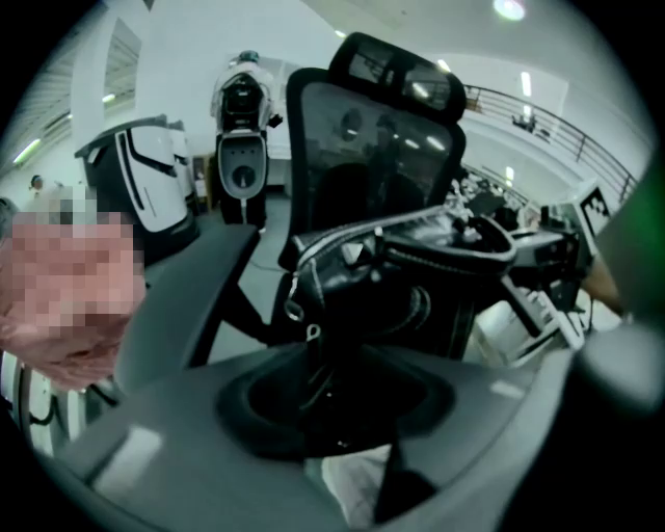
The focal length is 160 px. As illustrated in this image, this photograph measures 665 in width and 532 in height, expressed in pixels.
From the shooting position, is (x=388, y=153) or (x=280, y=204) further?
(x=280, y=204)

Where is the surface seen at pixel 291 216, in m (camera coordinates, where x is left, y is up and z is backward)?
(0.103, 0.120, -0.360)

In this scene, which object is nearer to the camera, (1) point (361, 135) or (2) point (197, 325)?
(2) point (197, 325)

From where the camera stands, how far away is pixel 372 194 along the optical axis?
378 millimetres

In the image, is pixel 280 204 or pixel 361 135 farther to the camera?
pixel 280 204

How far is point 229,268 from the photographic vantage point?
144 millimetres

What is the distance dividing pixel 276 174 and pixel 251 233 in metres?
2.124

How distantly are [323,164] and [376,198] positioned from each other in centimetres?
16.0

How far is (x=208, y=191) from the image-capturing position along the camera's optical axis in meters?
1.303

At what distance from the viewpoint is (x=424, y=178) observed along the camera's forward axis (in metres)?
0.373

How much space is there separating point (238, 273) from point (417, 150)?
490 millimetres

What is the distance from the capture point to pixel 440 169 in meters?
0.366

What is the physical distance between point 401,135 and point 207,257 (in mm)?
479

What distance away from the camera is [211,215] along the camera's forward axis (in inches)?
55.62

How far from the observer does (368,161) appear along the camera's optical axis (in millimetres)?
334

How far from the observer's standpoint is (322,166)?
0.325 meters

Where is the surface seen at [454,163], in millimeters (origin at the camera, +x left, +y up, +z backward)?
(-366, 314, -357)

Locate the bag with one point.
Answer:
(416, 291)
